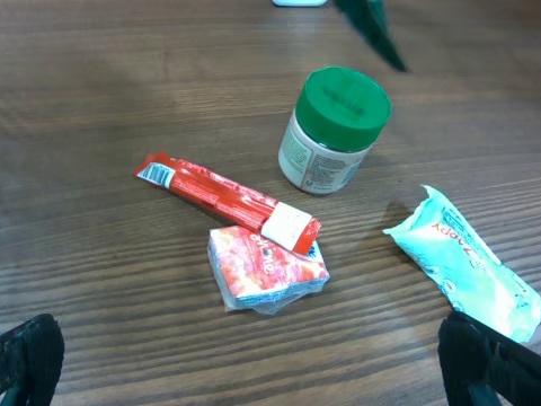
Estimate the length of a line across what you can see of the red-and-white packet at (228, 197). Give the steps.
True size ≈ 2.5 cm
Edges: (221, 213), (236, 182)
Apparent size = √((236 - 221)² + (213 - 182)²) = 34 px
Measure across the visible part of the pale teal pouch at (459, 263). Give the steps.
True size ≈ 12.5 cm
Edges: (412, 213), (530, 337)
Apparent size = √((530 - 412)² + (337 - 213)²) = 171 px
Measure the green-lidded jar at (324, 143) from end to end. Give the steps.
True size ≈ 10.0 cm
Edges: (302, 189), (360, 73)
Apparent size = √((360 - 302)² + (189 - 73)²) = 130 px
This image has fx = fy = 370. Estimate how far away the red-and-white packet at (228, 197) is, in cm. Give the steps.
Distance = focal length × true size / apparent size = 370 × 2.5 / 34 = 27.2 cm
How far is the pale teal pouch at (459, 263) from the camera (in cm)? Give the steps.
Distance = focal length × true size / apparent size = 370 × 12.5 / 171 = 27.0 cm
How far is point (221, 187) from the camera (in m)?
0.267
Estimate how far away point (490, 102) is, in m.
0.440
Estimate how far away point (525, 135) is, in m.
0.416
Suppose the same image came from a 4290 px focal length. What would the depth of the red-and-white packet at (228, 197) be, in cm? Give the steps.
Distance = focal length × true size / apparent size = 4290 × 2.5 / 34 = 315.4 cm
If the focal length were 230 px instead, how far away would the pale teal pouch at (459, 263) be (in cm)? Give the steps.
Distance = focal length × true size / apparent size = 230 × 12.5 / 171 = 16.8 cm
